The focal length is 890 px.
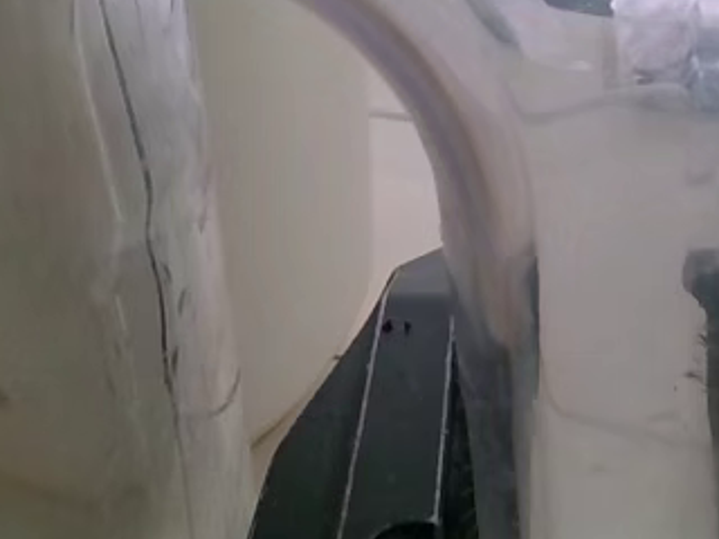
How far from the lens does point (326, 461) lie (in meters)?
0.06

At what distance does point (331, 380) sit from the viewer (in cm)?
7.0

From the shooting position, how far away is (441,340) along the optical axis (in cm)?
6.8

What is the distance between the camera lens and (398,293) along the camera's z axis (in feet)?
0.24

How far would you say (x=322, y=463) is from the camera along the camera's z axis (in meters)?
0.06
